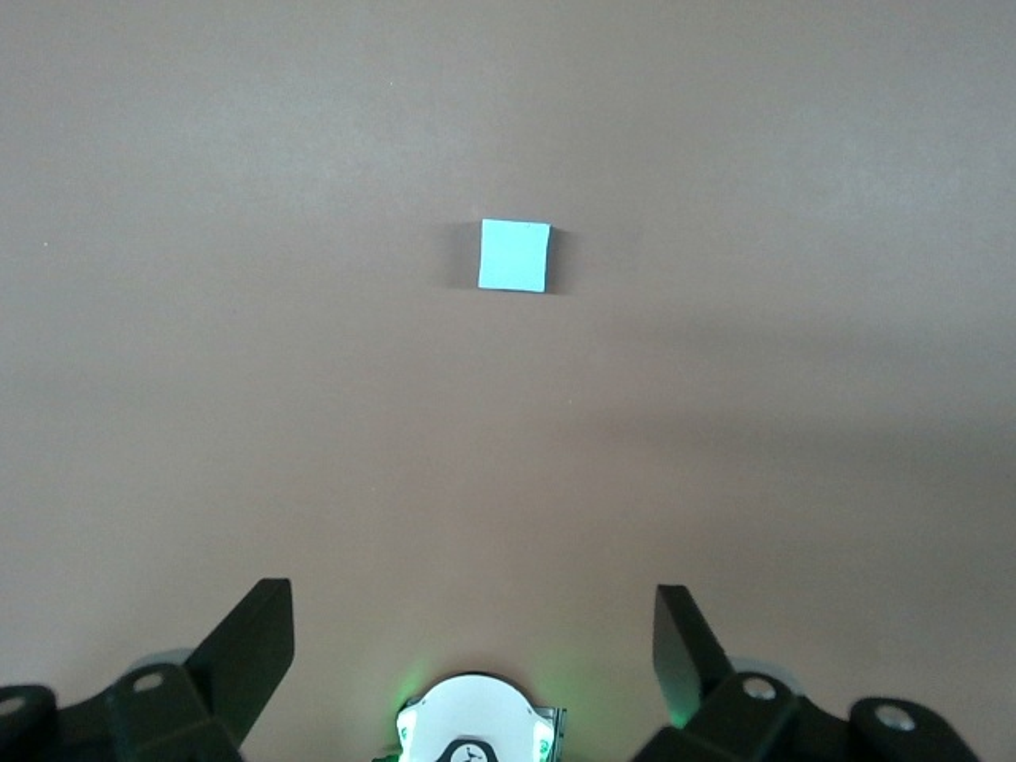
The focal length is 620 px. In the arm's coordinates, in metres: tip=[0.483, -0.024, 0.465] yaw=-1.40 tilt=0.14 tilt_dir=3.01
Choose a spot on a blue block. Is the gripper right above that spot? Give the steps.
Blue block: pixel (513, 246)
Spot straight below the gripper: (520, 349)
Error right in the picture ≈ -0.003 m
Error up in the picture ≈ 0.100 m
Picture right, in the arm's axes = (cos(yaw), sin(yaw)) = (cos(-1.40), sin(-1.40)) = (0.170, -0.985)
Picture up, in the arm's axes = (-sin(yaw), cos(yaw)) = (0.985, 0.170)
Move = error right · picture right + error up · picture up = -0.003 · (0.170, -0.985) + 0.100 · (0.985, 0.170) = (0.098, 0.020) m
New position = tip + move = (0.483, -0.024) + (0.098, 0.020) = (0.581, -0.004) m
Distance to move = √(0.098² + 0.020²) = 0.100 m
Lined up (within 0.02 m)? 0.100 ≥ 0.02, so no
